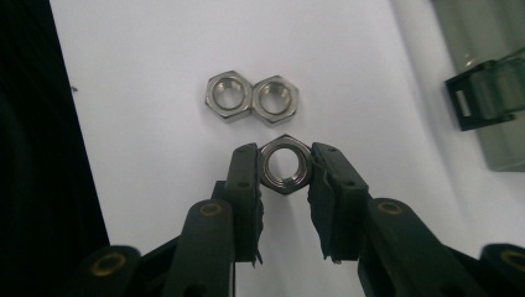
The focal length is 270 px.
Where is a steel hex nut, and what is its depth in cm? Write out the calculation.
Position in the image: (285, 185)
Edges: (285, 135), (285, 194)
Size in the image = 194 - 135 = 59 px
Real size ≈ 2.2 cm
Distance = focal length × real size / size in the image = 270 × 2.2 / 59 = 10.1 cm
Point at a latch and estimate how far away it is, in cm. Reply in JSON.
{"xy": [485, 93], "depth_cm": 11.3}
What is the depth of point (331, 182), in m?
0.078
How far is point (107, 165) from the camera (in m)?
0.130
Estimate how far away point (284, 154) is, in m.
0.129
